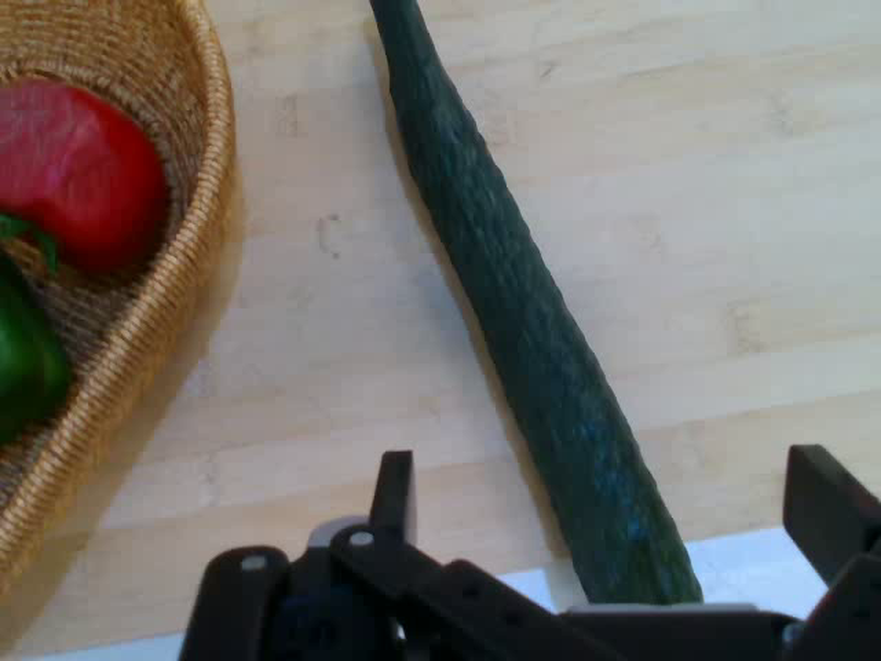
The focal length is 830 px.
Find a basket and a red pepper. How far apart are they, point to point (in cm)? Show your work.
Basket: at (147, 55), depth: about 40.0 cm
Red pepper: at (80, 171), depth: about 33.2 cm
Difference across the image: about 6.8 cm
Depth difference = 40.0 - 33.2 = 6.8 cm
Total distance = sqrt(difference across the image^2 + depth difference^2) = sqrt(6.8^2 + 6.8^2) = 9.6 cm
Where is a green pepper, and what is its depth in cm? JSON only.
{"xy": [35, 365], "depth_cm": 33.3}
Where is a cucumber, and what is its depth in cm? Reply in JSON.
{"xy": [616, 522], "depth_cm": 30.0}
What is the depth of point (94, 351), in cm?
37.1
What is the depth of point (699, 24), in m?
0.412
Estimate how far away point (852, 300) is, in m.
0.362
